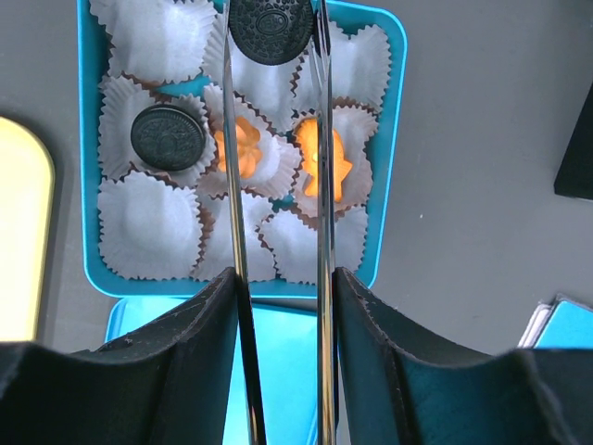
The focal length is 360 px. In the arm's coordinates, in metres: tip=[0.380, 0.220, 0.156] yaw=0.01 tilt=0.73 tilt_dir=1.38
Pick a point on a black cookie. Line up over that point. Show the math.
Black cookie: pixel (165, 134)
Spot straight below the gripper: (261, 228)
Offset right in the image: about -0.062 m
Offset up in the image: about 0.064 m
Image right, in the arm's axes = (cos(yaw), sin(yaw)) = (cos(0.01), sin(0.01)) = (1.000, 0.010)
Image up, in the arm's axes = (-sin(yaw), cos(yaw)) = (-0.010, 1.000)
Move = offset right * image right + offset up * image up = -0.062 * (1.000, 0.010) + 0.064 * (-0.010, 1.000) = (-0.063, 0.063) m
Target = tip + move = (0.380, 0.220) + (-0.063, 0.063) = (0.317, 0.283) m
Length of the move = sqrt((-0.063)^2 + 0.063^2) = 0.089 m
Lined up before the move (within 0.02 m)? 0.089 >= 0.02, so no
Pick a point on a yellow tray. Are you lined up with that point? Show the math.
Yellow tray: pixel (28, 171)
Spot straight below the gripper: (261, 228)
Offset right in the image: about -0.156 m
Offset up in the image: about 0.040 m
Image right, in the arm's axes = (cos(yaw), sin(yaw)) = (cos(0.01), sin(0.01)) = (1.000, 0.010)
Image up, in the arm's axes = (-sin(yaw), cos(yaw)) = (-0.010, 1.000)
Move = offset right * image right + offset up * image up = -0.156 * (1.000, 0.010) + 0.040 * (-0.010, 1.000) = (-0.156, 0.038) m
Target = tip + move = (0.380, 0.220) + (-0.156, 0.038) = (0.224, 0.258) m
Length of the move = sqrt((-0.156)^2 + 0.038^2) = 0.161 m
Lined up (within 0.02 m)? 0.161 >= 0.02, so no
